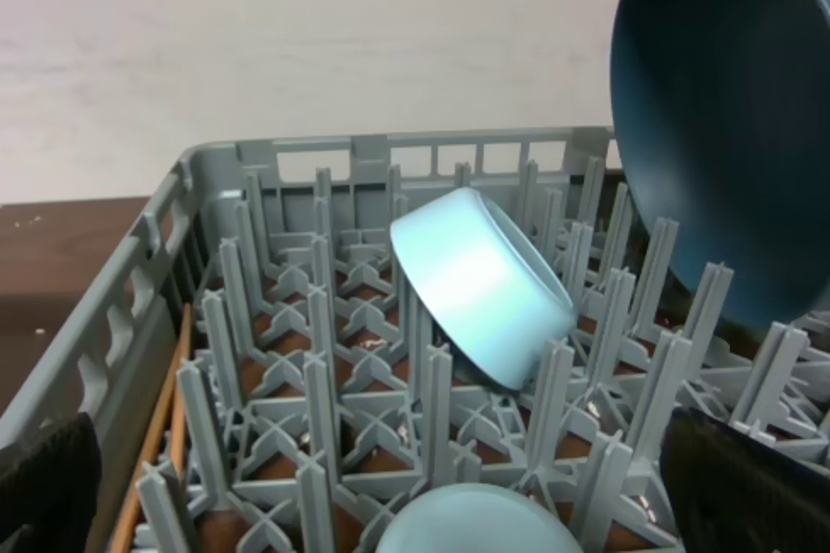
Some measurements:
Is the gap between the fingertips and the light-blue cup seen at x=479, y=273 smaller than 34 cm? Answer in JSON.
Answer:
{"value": true}
